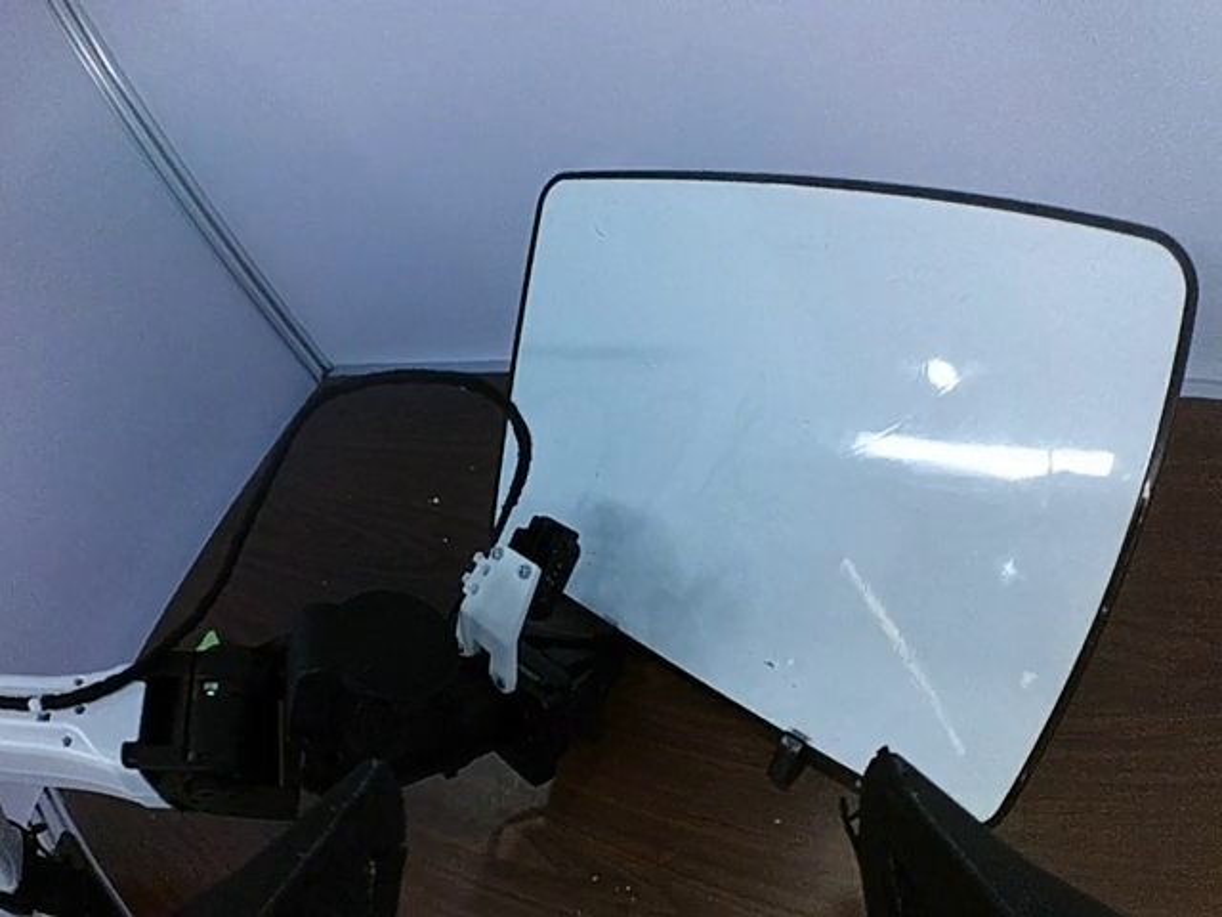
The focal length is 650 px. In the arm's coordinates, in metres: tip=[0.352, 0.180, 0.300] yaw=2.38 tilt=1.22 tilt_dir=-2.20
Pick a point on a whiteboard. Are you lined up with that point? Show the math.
Whiteboard: at (846, 419)
Spot straight below the gripper: (809, 904)
Gap right in the picture ≈ 0.068 m
Gap up in the picture ≈ 0.192 m
Picture right, in the arm's axes = (cos(yaw), sin(yaw)) = (cos(2.38), sin(2.38)) = (-0.724, 0.690)
Picture up, in the arm's axes = (-sin(yaw), cos(yaw)) = (-0.690, -0.724)
Move = gap right · picture right + gap up · picture up = 0.068 · (-0.724, 0.690) + 0.192 · (-0.690, -0.724) = (-0.182, -0.092) m
Goal = tip + move = (0.352, 0.180) + (-0.182, -0.092) = (0.170, 0.088) m
Distance to move = √((-0.182)² + (-0.092)²) = 0.204 m
Lined up (within 0.02 m)? 0.204 ≥ 0.02, so no
